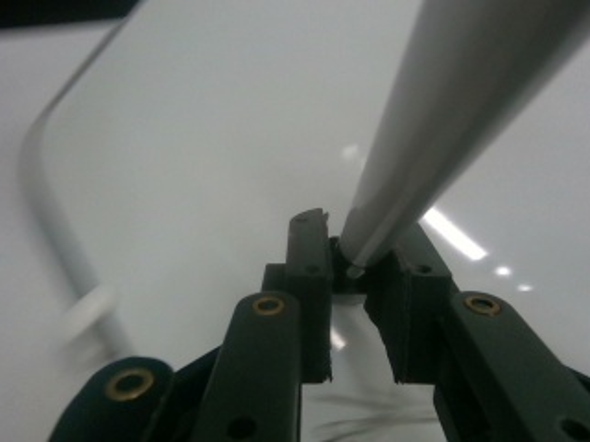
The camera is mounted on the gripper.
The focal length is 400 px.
which farther the point at (x=275, y=323) vs the point at (x=87, y=279): The point at (x=87, y=279)
closer to viewer the point at (x=117, y=273) vs the point at (x=83, y=116): The point at (x=117, y=273)
the point at (x=4, y=312) distance to camera: 190 millimeters
direct distance the point at (x=87, y=279)–the point at (x=83, y=116): 81 millimeters
